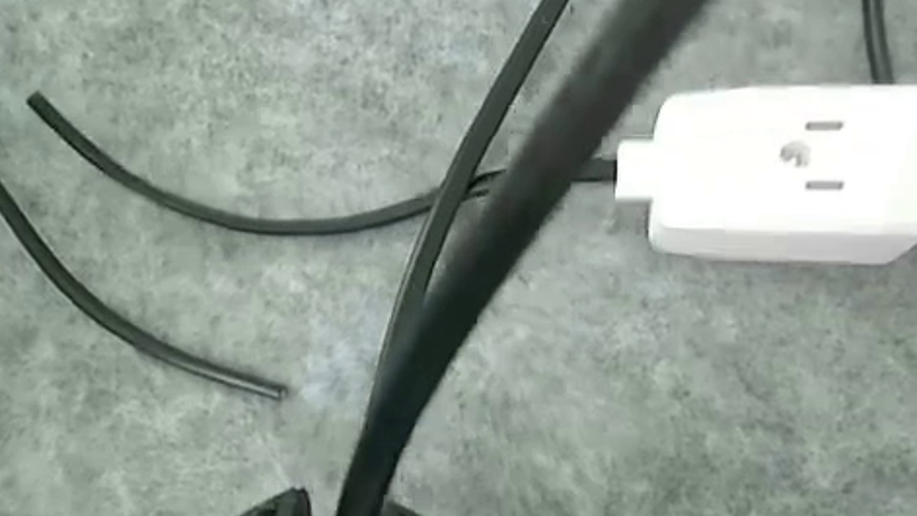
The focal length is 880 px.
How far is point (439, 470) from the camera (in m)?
0.180
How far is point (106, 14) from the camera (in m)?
0.209
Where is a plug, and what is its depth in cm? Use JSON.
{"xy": [754, 172], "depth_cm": 16.8}
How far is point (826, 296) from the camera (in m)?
0.183
